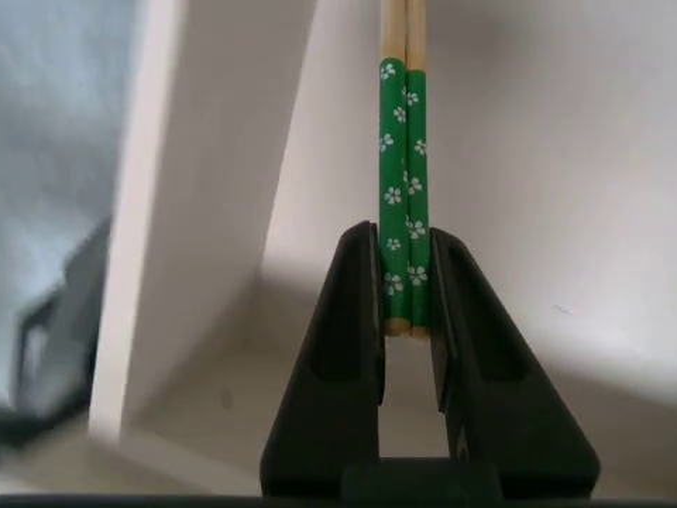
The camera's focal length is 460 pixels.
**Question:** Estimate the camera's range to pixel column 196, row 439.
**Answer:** 9.6in

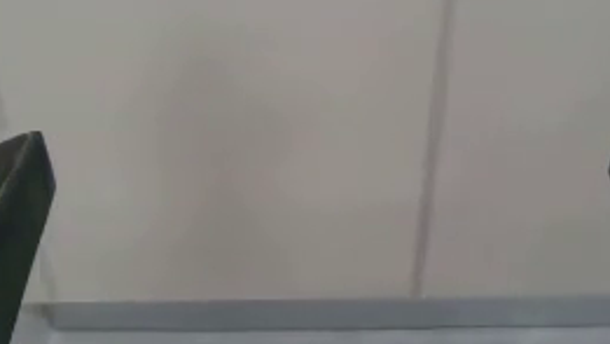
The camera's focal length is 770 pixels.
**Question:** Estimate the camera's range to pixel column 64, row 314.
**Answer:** 35.0in

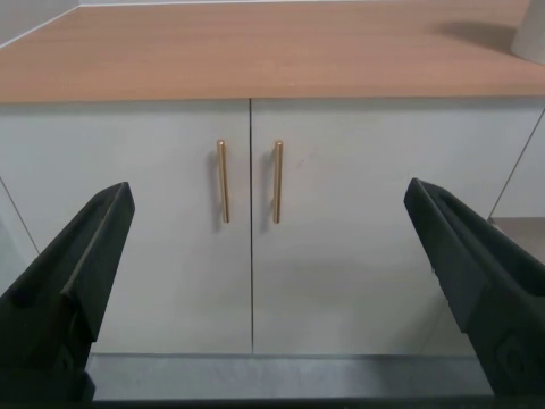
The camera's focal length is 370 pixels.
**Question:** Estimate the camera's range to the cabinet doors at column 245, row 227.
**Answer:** 25.0in

